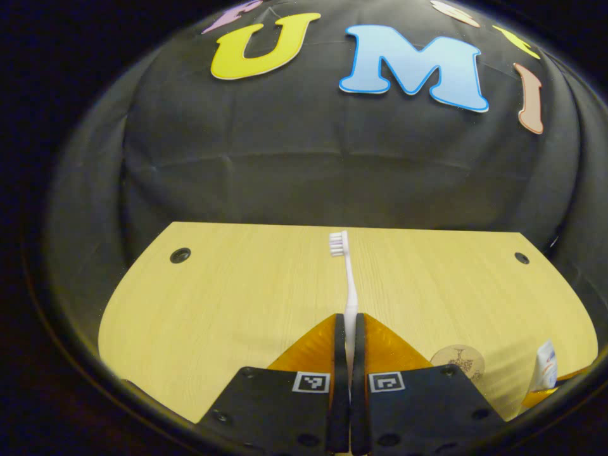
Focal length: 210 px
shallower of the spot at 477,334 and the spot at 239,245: the spot at 477,334
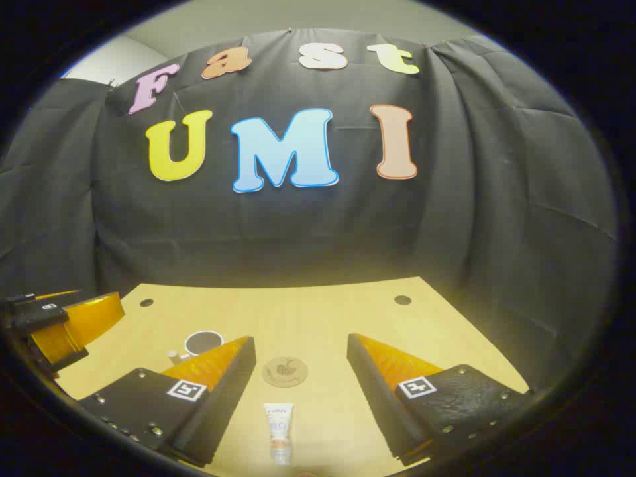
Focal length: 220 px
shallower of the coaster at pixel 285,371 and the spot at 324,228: the coaster at pixel 285,371
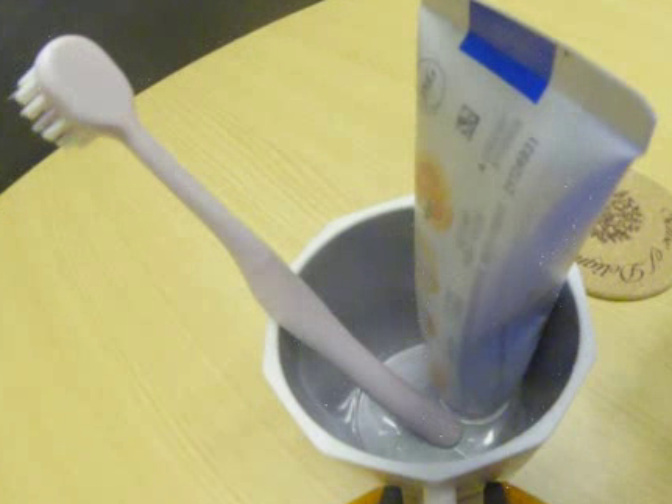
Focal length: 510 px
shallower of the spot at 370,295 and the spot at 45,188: the spot at 370,295
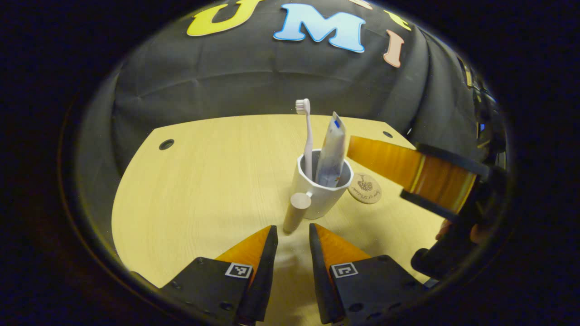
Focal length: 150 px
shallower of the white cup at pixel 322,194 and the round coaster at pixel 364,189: the white cup
